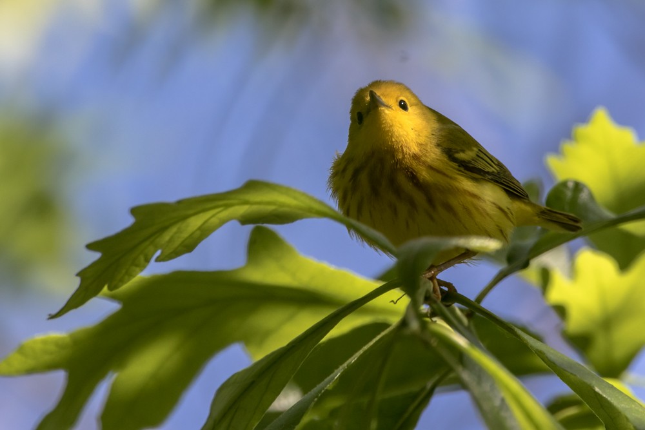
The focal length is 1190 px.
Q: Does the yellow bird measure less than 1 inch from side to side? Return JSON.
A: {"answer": false}
